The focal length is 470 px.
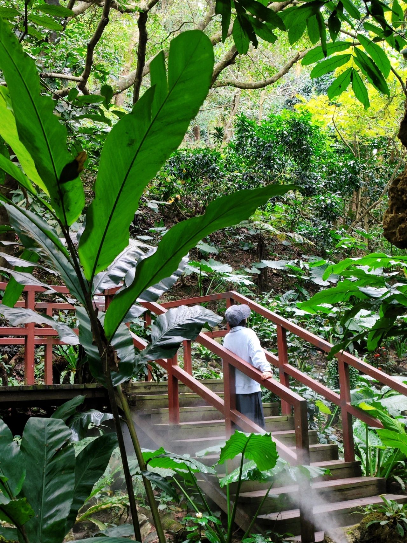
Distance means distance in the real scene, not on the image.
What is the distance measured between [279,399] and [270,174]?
6.25 meters

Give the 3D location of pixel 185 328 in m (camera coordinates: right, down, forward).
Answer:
(-0.06, 0.20, 1.64)

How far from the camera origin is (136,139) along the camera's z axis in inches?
36.2

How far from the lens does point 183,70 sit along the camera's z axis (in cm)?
87

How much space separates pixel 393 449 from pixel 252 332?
1.73 metres

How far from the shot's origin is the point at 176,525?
11.2 ft

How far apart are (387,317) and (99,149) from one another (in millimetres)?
3136

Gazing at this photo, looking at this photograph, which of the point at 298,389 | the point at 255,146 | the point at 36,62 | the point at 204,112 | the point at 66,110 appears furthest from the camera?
the point at 204,112

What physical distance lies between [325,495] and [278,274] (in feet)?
25.1

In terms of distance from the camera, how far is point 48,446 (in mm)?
1242

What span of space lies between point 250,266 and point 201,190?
205 cm

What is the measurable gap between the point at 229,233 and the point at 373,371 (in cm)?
718

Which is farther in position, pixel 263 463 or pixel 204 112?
pixel 204 112

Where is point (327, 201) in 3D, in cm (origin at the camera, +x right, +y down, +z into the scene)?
(285, -161, 1090)

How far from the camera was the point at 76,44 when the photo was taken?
5914mm

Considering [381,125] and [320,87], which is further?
[320,87]

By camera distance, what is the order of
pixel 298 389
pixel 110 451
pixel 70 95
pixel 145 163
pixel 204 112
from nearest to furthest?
pixel 145 163, pixel 110 451, pixel 70 95, pixel 298 389, pixel 204 112

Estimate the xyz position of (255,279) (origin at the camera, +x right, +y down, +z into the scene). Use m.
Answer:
(1.15, 0.19, 10.50)

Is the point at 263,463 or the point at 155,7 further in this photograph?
the point at 155,7

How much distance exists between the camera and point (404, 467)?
430 centimetres

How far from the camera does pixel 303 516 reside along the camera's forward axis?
10.2 feet

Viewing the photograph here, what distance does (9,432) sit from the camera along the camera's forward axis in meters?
1.31

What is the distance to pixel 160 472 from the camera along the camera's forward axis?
3.34 meters
